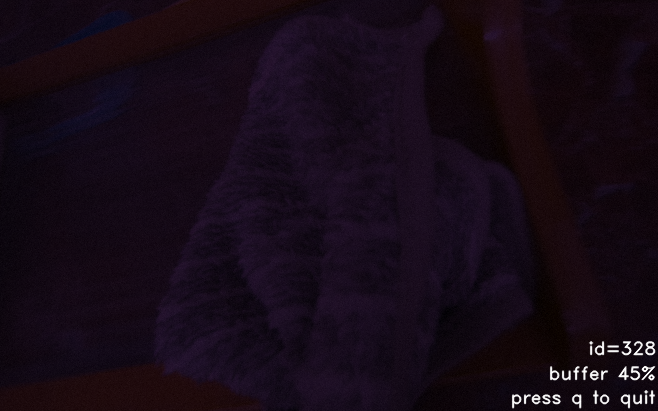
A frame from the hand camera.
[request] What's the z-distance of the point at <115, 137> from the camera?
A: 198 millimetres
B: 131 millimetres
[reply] A: 198 millimetres
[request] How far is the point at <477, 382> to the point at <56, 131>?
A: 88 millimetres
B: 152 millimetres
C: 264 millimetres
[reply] C: 264 millimetres
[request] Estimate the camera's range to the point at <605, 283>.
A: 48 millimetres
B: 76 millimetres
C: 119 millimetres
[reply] C: 119 millimetres
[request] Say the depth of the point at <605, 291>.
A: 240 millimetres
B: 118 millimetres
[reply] B: 118 millimetres
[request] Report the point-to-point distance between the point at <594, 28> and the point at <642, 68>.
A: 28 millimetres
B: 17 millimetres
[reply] A: 28 millimetres
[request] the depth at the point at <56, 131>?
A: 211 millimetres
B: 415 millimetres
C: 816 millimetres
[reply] A: 211 millimetres
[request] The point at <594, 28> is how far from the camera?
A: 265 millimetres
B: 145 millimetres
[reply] B: 145 millimetres
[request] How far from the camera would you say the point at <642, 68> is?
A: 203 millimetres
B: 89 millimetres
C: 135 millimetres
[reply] C: 135 millimetres
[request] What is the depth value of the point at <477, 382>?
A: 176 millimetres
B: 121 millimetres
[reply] B: 121 millimetres
